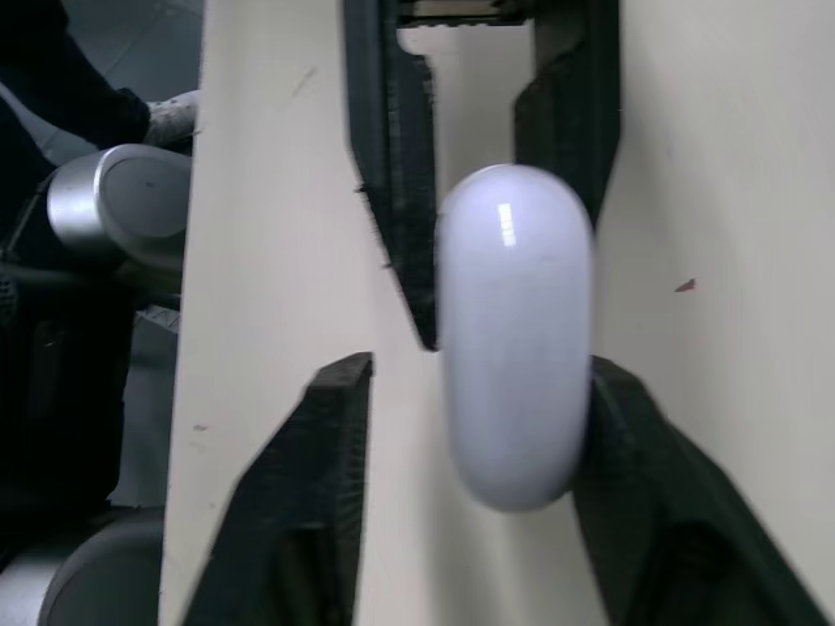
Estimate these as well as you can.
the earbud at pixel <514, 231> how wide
0.9 in
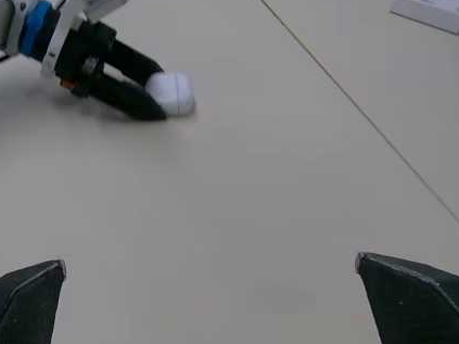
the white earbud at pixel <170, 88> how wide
1.6 in
